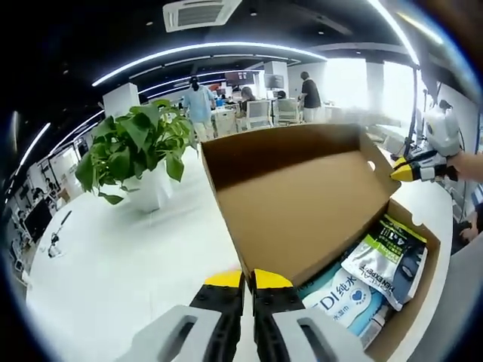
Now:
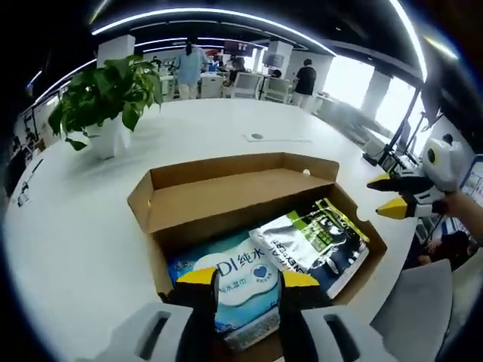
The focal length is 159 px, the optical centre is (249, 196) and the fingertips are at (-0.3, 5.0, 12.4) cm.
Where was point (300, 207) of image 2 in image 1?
[373, 231]
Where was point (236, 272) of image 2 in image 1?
[338, 302]
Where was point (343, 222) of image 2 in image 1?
[404, 232]
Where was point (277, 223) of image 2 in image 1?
[359, 250]
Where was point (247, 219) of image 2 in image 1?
[338, 254]
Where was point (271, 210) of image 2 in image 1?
[353, 240]
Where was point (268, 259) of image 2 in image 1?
[360, 283]
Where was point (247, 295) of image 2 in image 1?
[351, 317]
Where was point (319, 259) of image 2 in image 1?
[397, 269]
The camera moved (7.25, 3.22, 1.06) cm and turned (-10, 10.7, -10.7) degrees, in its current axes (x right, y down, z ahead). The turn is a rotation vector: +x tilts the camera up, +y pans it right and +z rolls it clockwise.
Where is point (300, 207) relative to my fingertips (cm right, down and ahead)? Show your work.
Same point in image 1: (373, 231)
Lens distortion: too large to triangulate
Depth by eye ≈ 23.7 cm
Right of the camera ≈ 8.0 cm
Down from the camera ≈ 1.7 cm
From the fingertips = (right, down, depth) - fingertips = (8.0, 1.7, 23.7) - (-0.3, 5.0, 12.4) = (8.3, -3.3, 11.3) cm
Is that point where the fingertips would close? no
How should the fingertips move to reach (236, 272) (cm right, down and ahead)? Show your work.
Same point in image 1: (338, 302)
Lens distortion: too large to triangulate
Depth by eye ≈ 17.0 cm
Right of the camera ≈ -1.5 cm
Down from the camera ≈ 8.8 cm
From the fingertips = (right, down, depth) - fingertips = (-1.5, 8.8, 17.0) - (-0.3, 5.0, 12.4) = (-1.2, 3.8, 4.6) cm
Is that point where the fingertips would close? no
